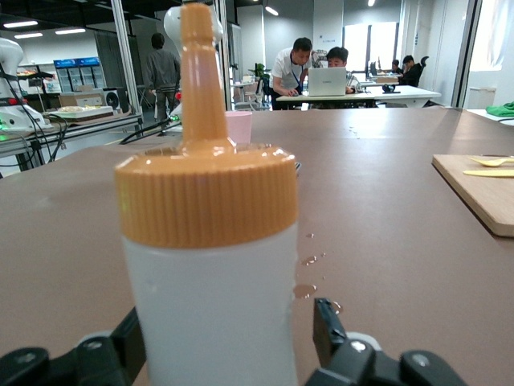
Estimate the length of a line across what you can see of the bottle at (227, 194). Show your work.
Actual size: about 5.7 cm
Endpoints: (117, 194), (295, 194)
Size in the image = 295 - 117 = 178 px
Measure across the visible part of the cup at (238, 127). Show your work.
Actual size: about 5.3 cm
Endpoints: (238, 111), (238, 142)
Size in the image = 142 - 111 = 31 px
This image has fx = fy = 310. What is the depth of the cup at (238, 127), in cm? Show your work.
Depth = focal length * actual size / size in the image = 310 * 5.3 / 31 = 53.0 cm
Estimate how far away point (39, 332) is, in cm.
24.5
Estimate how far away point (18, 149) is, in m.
1.281
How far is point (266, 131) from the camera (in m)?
1.092
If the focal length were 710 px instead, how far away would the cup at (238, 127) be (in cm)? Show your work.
Depth = focal length * actual size / size in the image = 710 * 5.3 / 31 = 121.4 cm
